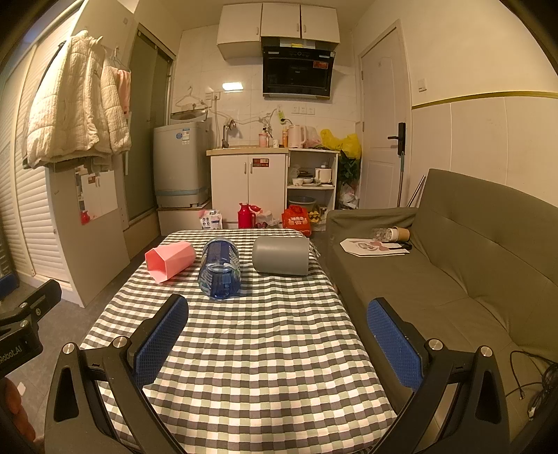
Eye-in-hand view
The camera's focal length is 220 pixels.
1. Getting the pink cup at <170, 255> to the grey cup at <281, 255> means moving it which way on screen, right or left?
right
2. Is the grey cup at <281, 255> narrower than a width of 0.1 meters?
Yes.
3. Is the grey cup at <281, 255> a place that the checked worktop at <244, 349> reaches by moving closer to the camera or farther from the camera?
farther
